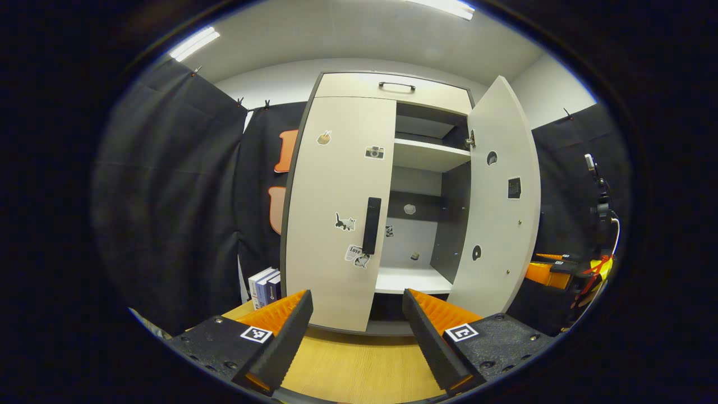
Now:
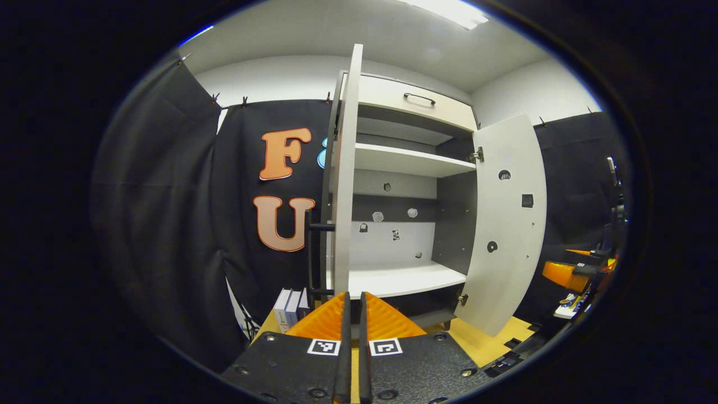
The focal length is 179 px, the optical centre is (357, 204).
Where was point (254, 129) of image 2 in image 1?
[274, 129]
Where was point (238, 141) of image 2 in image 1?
[260, 138]
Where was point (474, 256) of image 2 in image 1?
[461, 263]
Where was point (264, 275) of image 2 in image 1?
[272, 258]
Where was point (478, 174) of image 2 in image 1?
[472, 163]
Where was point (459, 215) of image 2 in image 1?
[455, 214]
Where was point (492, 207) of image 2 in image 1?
[483, 204]
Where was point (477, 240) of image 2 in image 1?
[465, 244]
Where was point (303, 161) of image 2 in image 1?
hidden
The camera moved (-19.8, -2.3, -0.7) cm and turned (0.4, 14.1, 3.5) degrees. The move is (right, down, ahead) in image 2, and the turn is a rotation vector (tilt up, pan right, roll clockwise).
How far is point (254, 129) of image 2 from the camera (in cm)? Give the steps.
Match in image 1: (274, 129)
Lens distortion: too large to triangulate
Depth by eye ≈ 81.9 cm
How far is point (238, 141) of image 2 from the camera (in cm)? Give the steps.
Match in image 1: (260, 138)
Lens distortion: too large to triangulate
Depth by eye ≈ 80.6 cm
